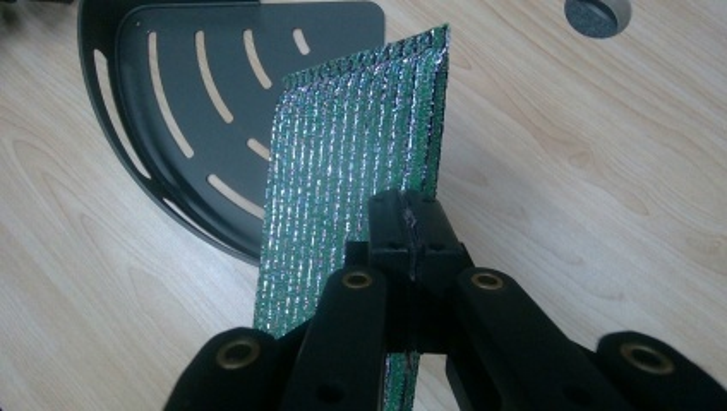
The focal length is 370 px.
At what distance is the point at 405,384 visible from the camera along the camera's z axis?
0.093 metres

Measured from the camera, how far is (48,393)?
0.855 ft

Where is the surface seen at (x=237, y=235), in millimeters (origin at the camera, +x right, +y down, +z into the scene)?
(-91, 22, 271)

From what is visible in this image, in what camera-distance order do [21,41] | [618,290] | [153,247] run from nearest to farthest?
[618,290]
[153,247]
[21,41]

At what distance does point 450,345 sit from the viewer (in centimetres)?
7.7

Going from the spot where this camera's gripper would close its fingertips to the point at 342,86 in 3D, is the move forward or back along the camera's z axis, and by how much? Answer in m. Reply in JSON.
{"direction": "forward", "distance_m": 0.047}

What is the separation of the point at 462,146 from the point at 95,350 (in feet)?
0.992

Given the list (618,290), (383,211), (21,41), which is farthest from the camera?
(21,41)

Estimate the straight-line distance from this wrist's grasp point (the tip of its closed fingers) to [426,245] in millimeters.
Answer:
33

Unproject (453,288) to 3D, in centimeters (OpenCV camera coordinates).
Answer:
(1.8, 1.7, 7.4)

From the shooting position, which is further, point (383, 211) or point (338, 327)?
point (383, 211)

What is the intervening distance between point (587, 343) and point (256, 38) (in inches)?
13.01

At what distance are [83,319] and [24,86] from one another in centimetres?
20.0

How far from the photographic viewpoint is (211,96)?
0.961 feet

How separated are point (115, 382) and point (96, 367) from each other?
18mm

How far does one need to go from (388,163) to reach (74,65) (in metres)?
0.319

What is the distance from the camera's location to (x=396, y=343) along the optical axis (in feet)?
0.270

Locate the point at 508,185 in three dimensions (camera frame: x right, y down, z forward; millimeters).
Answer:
(104, -14, 267)

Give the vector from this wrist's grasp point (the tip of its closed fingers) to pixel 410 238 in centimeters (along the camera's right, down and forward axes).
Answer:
(0.2, 0.1, -2.7)

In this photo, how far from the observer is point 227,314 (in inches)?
10.35

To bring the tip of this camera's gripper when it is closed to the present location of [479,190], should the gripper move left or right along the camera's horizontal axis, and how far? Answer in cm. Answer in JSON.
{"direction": "right", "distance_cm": 7.5}

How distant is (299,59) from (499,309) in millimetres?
275

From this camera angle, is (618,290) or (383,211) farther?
(618,290)

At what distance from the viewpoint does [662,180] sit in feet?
0.855

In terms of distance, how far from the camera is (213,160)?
0.928 feet

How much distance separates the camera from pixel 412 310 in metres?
0.081

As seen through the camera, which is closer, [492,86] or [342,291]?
[342,291]
